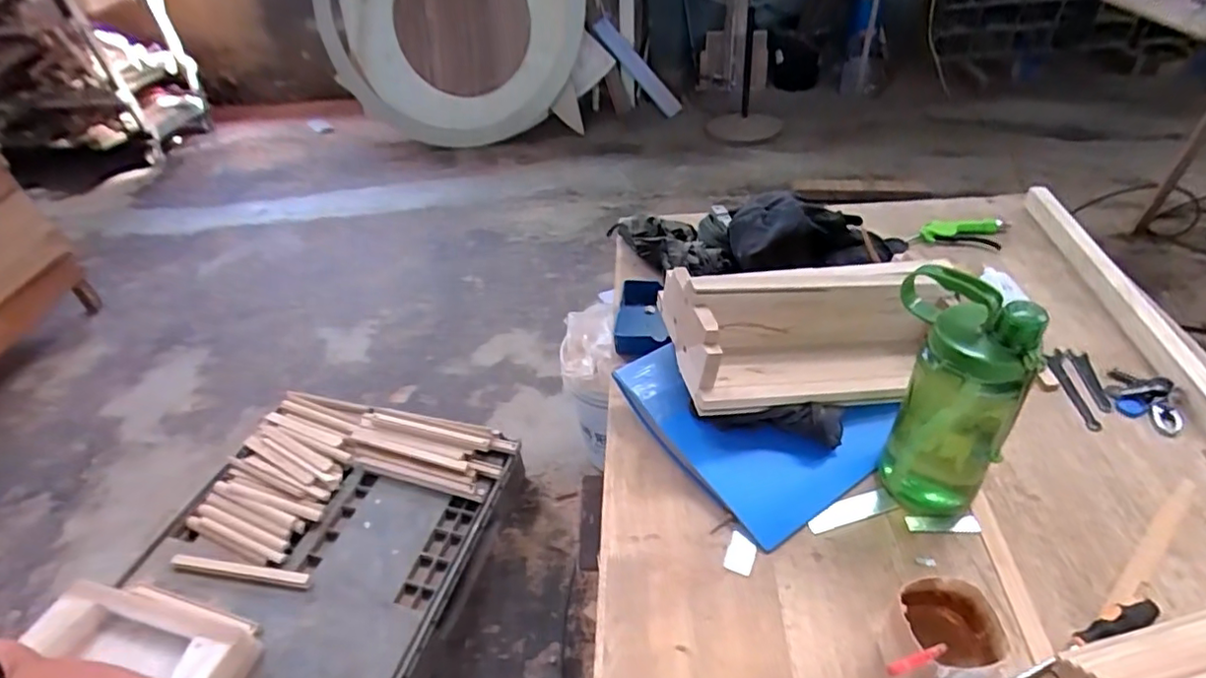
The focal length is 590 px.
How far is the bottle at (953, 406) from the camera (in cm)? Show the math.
Edges: (974, 275), (945, 518)
Real size across the line of sight: about 26.0 cm
Apparent size = sqrt((974 - 945)^2 + (518 - 275)^2) = 245 px
Depth = focal length * real size / apparent size = 590 * 26.0 / 245 = 62.6 cm
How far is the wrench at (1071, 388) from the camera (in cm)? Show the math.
Edges: (1051, 353), (1094, 432)
Real size across the line of sight: about 12.1 cm
Apparent size = sqrt((1094 - 1051)^2 + (432 - 353)^2) = 90 px
Depth = focal length * real size / apparent size = 590 * 12.1 / 90 = 79.3 cm
